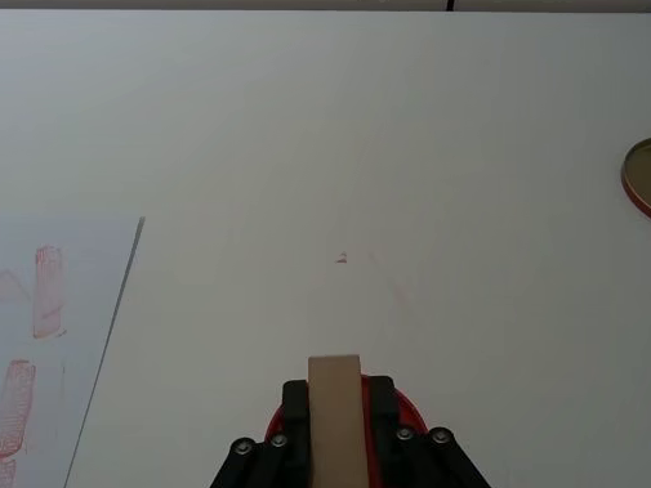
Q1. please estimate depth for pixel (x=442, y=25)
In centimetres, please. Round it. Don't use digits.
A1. thirty-four centimetres

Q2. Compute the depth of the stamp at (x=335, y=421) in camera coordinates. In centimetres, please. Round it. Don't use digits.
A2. sixteen centimetres

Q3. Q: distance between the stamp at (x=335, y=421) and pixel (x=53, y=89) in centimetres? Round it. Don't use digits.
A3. twenty-nine centimetres

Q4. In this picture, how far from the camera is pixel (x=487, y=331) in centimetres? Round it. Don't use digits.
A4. twenty-two centimetres

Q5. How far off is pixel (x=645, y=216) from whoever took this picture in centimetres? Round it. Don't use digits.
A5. twenty-six centimetres

